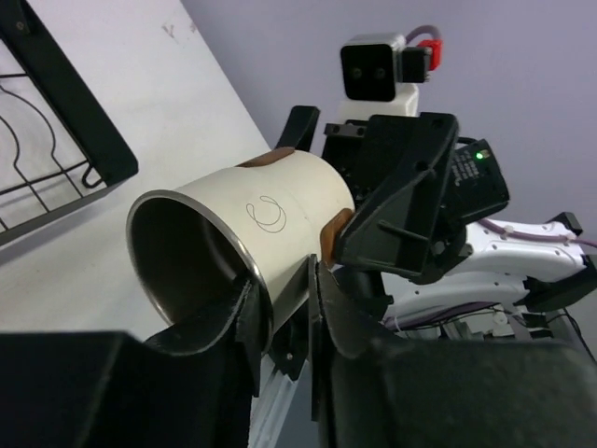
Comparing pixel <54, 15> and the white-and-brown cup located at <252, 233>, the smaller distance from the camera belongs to the white-and-brown cup located at <252, 233>.
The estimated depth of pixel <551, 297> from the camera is 462 millimeters.
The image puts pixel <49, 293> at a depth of 296 millimeters.
